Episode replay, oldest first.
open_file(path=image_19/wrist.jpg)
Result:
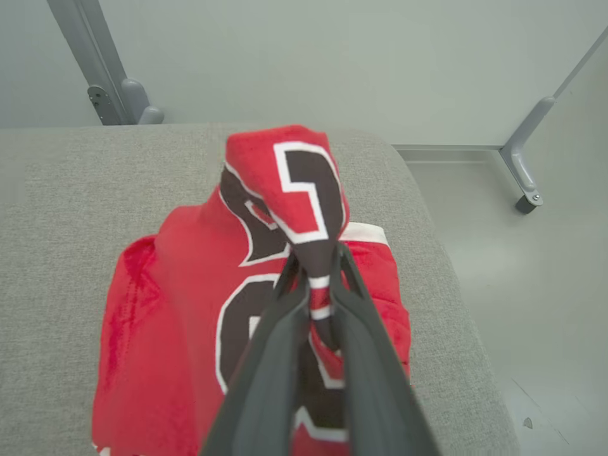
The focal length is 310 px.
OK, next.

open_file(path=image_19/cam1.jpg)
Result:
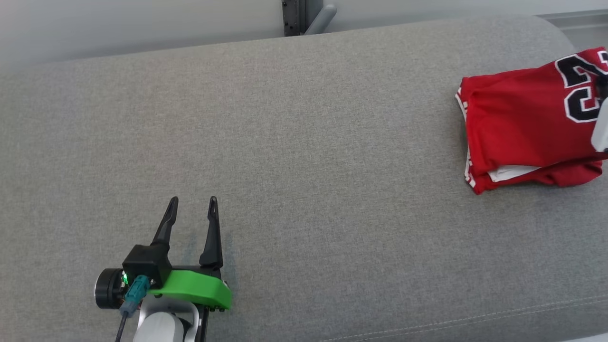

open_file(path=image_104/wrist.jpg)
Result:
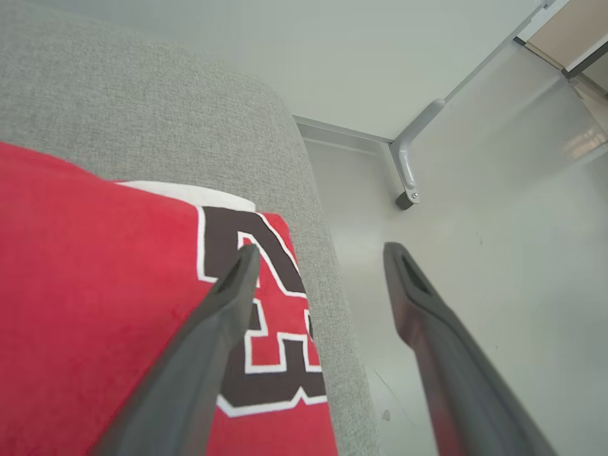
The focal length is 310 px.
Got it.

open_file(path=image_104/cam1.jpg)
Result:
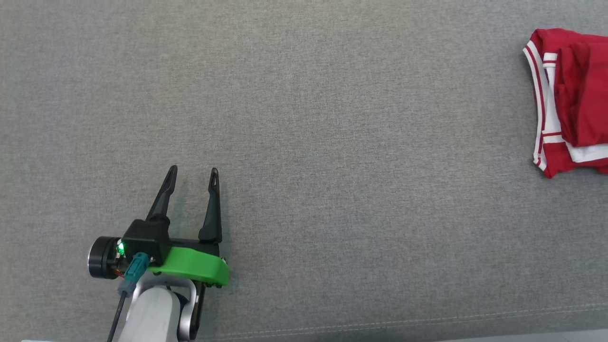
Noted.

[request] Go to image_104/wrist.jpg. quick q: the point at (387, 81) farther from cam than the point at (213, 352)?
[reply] yes
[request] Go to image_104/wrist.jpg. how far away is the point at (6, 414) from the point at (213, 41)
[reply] roughly 62.2 centimetres
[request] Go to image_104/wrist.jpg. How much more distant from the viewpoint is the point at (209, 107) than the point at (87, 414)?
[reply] roughly 15.4 centimetres
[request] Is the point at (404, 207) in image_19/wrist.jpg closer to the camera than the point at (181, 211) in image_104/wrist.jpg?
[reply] no
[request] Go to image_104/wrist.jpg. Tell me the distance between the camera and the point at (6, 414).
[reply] roughly 9.2 centimetres
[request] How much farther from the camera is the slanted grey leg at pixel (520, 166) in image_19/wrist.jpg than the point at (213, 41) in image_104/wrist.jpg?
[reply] 30.9 centimetres
